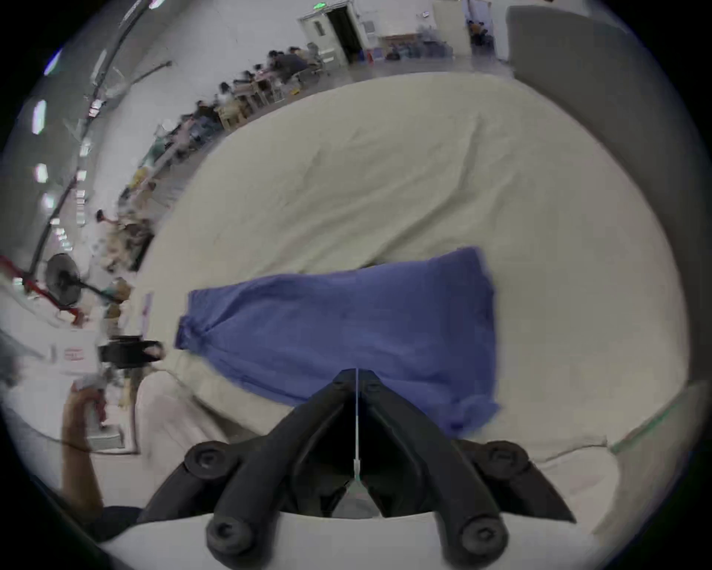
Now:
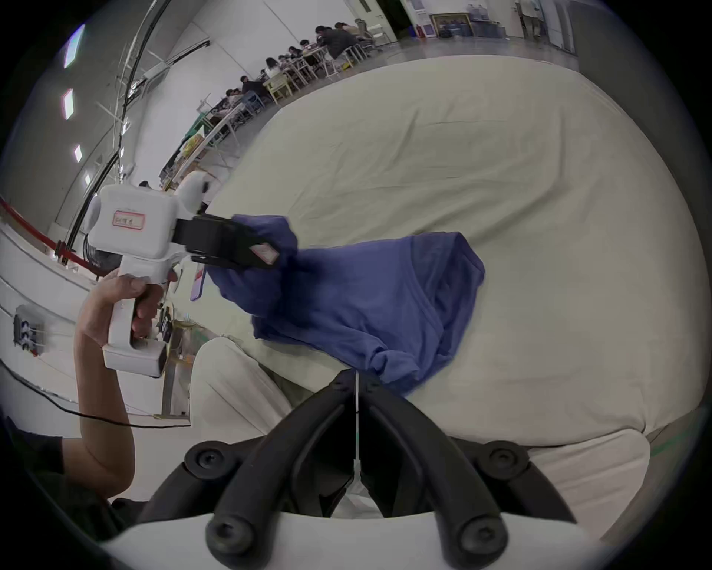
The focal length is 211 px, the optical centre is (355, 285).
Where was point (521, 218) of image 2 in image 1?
[415, 232]
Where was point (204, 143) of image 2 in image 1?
[148, 178]
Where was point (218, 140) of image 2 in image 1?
[172, 167]
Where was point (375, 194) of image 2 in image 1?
[278, 227]
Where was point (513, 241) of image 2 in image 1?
[403, 259]
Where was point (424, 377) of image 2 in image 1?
hidden
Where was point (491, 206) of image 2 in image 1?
[382, 226]
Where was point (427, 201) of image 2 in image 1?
[320, 230]
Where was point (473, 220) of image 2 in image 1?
[362, 244]
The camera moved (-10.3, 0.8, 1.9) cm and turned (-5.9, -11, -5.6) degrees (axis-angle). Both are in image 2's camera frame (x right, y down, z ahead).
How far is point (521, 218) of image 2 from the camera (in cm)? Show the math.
In image 1: (415, 232)
Lens distortion: too large to triangulate
Depth ≈ 24.6 cm
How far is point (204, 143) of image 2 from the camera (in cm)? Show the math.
In image 1: (148, 178)
Lens distortion: too large to triangulate
Depth ≈ 78.6 cm
